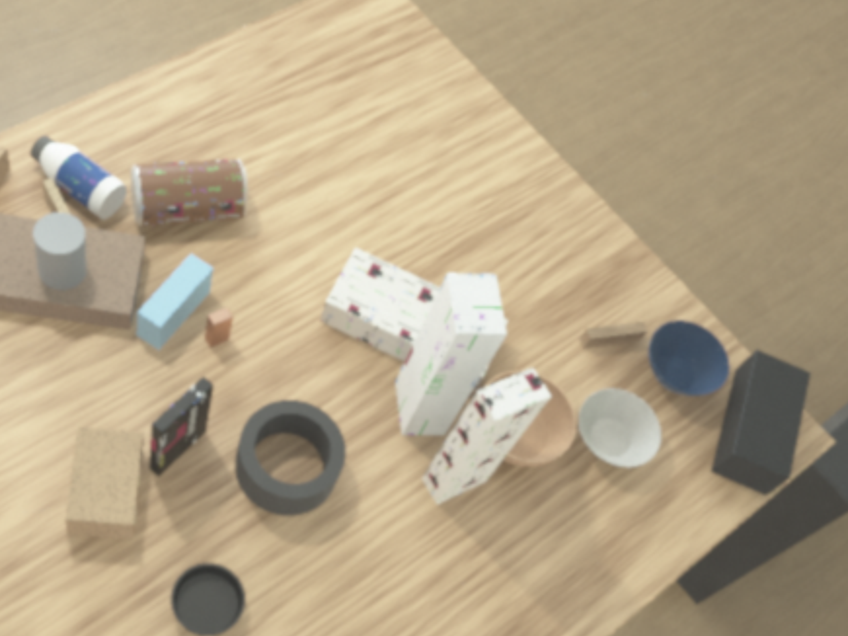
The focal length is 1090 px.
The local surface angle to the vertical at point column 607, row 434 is 90 degrees.
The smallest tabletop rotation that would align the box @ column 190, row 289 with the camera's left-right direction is 60 degrees.
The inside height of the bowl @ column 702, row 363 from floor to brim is 3.8 cm.
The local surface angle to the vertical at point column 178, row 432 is 1 degree.
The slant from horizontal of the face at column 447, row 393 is 90 degrees.
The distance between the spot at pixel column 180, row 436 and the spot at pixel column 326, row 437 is 14.6 cm.
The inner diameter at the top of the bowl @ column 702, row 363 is 9.3 cm.
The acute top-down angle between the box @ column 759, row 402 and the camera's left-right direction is 71 degrees.
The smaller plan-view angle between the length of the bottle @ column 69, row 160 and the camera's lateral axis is 34 degrees.
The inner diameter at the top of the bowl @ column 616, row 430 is 9.1 cm.
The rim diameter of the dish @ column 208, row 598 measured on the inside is 6.4 cm.
